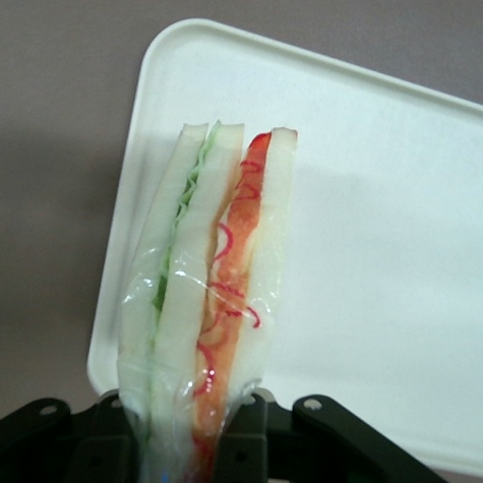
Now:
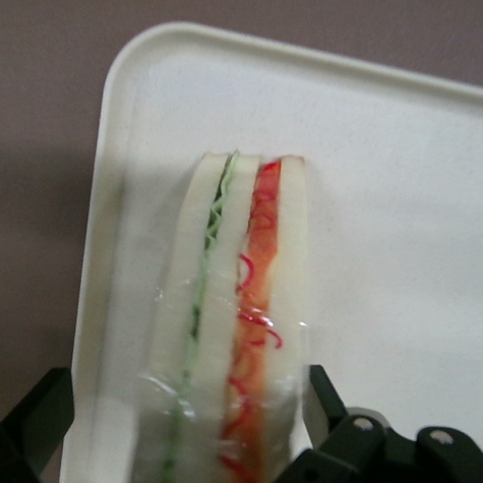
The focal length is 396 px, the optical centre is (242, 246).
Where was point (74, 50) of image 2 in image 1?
[115, 36]
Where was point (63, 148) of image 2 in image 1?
[102, 112]
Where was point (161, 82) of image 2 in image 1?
[181, 66]
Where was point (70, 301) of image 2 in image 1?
[101, 232]
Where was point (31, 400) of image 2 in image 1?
on the gripper
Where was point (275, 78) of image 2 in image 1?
[267, 68]
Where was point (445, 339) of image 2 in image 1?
[383, 271]
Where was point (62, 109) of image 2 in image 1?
[103, 81]
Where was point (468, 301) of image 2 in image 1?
[400, 243]
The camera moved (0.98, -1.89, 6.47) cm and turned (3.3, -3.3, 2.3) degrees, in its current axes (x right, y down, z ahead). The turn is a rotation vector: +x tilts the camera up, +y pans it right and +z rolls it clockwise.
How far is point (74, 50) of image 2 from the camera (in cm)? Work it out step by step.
Same point in image 1: (115, 36)
Lens distortion: small
Corrected for the turn = (115, 36) rotated by (-3.3, 3.3, -2.3) degrees = (135, 72)
Disparity in x = 135 − 74 = 61 px
Pixels from centre = 135 − 242 = -107 px
Depth = (focal length × move right − pixels from centre × move ahead) ÷ disparity = (396 × 0.98 − (-107) × 6.47) ÷ 61 = (388.08 − (-692.29)) ÷ 61 = 1080.37 ÷ 61 = 17.7 cm
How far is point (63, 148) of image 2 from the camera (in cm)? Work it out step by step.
Same point in image 1: (102, 112)
Lens distortion: small
Corrected for the turn = (102, 112) rotated by (-3.3, 3.3, -2.3) degrees = (125, 144)
Disparity in x = 125 − 63 = 62 px
Pixels from centre = 125 − 242 = -117 px
Depth = (focal length × move right − pixels from centre × move ahead) ÷ disparity = (396 × 0.98 − (-117) × 6.47) ÷ 62 = (388.08 − (-756.99)) ÷ 62 = 1145.07 ÷ 62 = 18.5 cm
